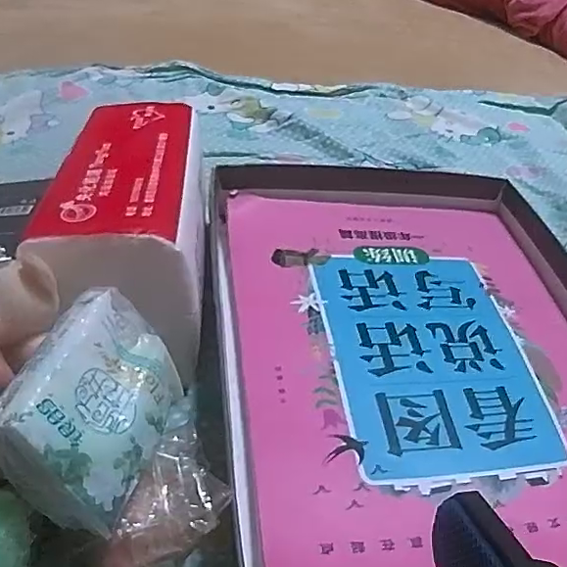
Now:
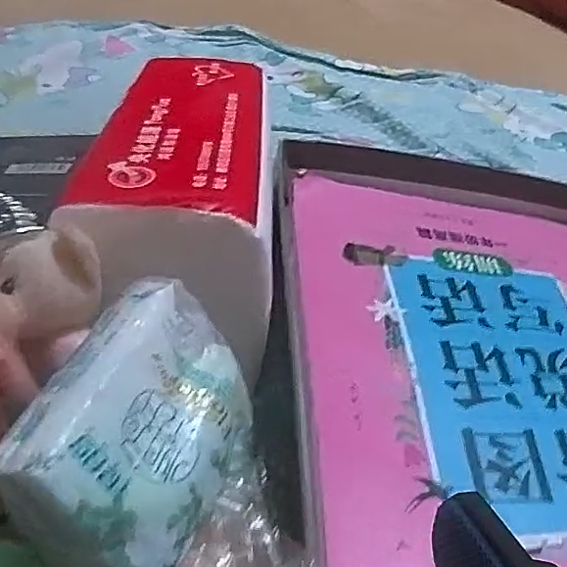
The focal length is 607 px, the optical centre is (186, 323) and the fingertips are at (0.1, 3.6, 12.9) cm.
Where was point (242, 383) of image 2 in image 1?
[171, 363]
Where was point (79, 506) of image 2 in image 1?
[45, 449]
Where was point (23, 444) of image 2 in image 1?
[4, 409]
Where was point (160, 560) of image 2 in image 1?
[111, 492]
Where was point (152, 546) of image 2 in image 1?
[104, 482]
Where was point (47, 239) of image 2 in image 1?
[14, 267]
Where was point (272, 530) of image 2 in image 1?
[199, 469]
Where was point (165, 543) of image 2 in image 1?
[113, 479]
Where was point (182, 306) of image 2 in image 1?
[118, 307]
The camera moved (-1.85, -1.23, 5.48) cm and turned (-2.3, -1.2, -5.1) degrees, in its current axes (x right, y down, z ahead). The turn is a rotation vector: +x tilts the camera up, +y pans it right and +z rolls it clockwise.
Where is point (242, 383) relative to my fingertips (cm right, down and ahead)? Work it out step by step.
Match in image 1: (171, 363)
Lens distortion: small
With the camera's turn undone = (171, 363) rotated by (2.3, 1.2, 5.1) degrees = (181, 338)
Shift in x = 181 - 242 = -61 px
Pixels from centre = 181 - 186 = -5 px
Depth = (focal length * move right - pixels from centre * move ahead) / shift = (607 * (-1.85) - (-5) * 5.48) / (-61) = (-1122.95 - (-27.4)) / (-61) = -1095.55 / (-61) = 18.0 cm
Right of the camera = (x - centre x) * depth / focal length = (242 - 186) * 18.0 / 607 = 1.7 cm
Down from the camera = (y - centre y) * depth / focal length = (383 - 323) * 18.0 / 607 = 1.8 cm
From the fingertips = (right, down, depth) - fingertips = (1.7, 1.8, 18.0) - (0.1, 3.6, 12.9) = (1.6, -1.8, 5.1) cm
Is that point where the fingertips would close? no
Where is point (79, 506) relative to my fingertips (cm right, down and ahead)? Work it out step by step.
Match in image 1: (45, 449)
Lens distortion: small
With the camera's turn undone = (45, 449) rotated by (2.3, 1.2, 5.1) degrees = (50, 411)
Shift in y = 411 - 506 = -95 px
Pixels from centre = 411 - 323 = 88 px
Depth = (focal length * move down - pixels from centre * move ahead) / shift = (607 * (-1.23) - 88 * 5.48) / (-95) = (-746.61 - 482.24) / (-95) = -1228.85 / (-95) = 12.9 cm
Right of the camera: about -2.4 cm
Down from the camera: about 4.1 cm
From the fingertips = (right, down, depth) - fingertips = (-2.4, 4.1, 12.9) - (0.1, 3.6, 12.9) = (-2.5, 0.5, 0.0) cm
Is that point where the fingertips would close? maybe
